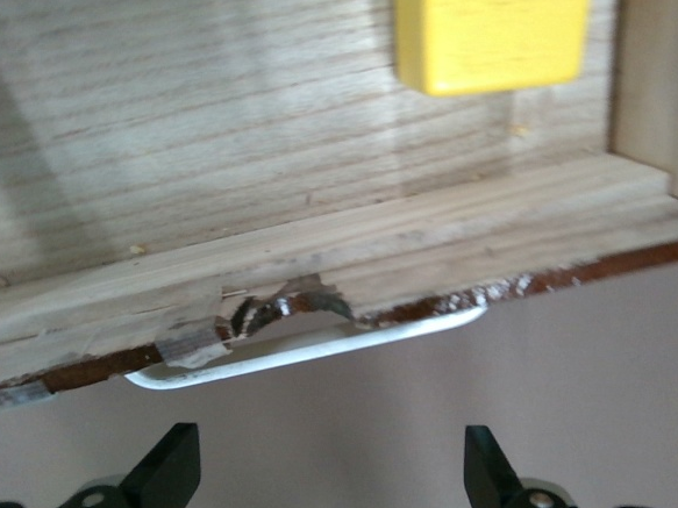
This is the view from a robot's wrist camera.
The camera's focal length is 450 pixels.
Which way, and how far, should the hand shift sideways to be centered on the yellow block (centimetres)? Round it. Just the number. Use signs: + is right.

+4

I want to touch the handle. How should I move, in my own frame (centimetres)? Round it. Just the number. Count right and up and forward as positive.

[+0, +3, +4]

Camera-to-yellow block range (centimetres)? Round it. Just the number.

13

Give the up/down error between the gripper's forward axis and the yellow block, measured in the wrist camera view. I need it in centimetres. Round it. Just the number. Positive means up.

+13

